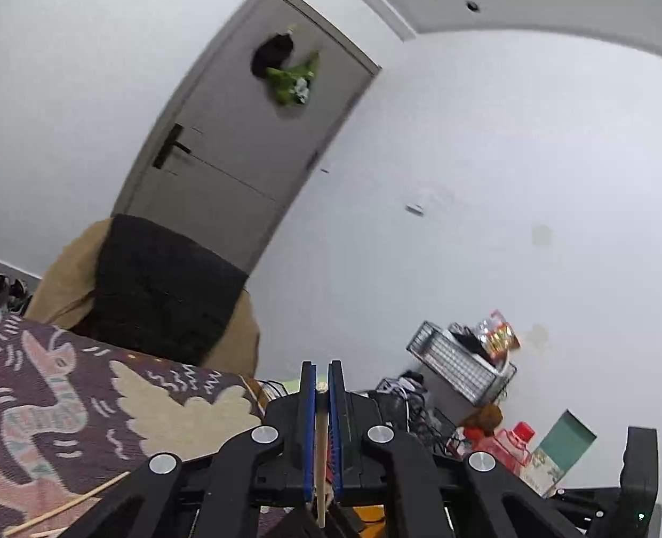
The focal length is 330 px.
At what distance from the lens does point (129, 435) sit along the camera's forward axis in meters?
0.331

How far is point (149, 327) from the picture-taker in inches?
21.16

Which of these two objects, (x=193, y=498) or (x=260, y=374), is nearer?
(x=193, y=498)

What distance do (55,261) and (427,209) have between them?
1145 mm

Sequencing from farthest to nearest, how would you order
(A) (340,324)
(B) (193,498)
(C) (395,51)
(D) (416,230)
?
(C) (395,51), (A) (340,324), (D) (416,230), (B) (193,498)

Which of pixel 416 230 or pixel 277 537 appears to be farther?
pixel 416 230

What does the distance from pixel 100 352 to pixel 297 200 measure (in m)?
1.519

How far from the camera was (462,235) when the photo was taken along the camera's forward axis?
1.028 meters

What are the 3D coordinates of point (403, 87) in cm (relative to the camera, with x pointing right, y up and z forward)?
(39.2, 97.3, 153.3)

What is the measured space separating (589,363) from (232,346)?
2.836 ft

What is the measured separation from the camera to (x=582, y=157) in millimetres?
771

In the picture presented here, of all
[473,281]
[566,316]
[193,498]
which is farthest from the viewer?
[473,281]

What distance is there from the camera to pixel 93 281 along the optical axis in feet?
1.635

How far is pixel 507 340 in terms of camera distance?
2.443 ft

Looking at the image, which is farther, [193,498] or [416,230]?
[416,230]

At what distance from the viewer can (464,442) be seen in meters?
0.663

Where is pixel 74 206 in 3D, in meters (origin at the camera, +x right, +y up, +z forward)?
(-1.240, 0.329, 1.225)

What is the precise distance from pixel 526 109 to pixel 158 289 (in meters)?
1.309

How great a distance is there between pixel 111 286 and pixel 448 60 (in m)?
1.718

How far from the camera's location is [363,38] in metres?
1.596

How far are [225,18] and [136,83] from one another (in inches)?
21.02

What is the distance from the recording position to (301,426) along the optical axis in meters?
0.084

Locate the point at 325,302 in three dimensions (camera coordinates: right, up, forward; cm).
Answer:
(-2.5, -13.9, 138.9)
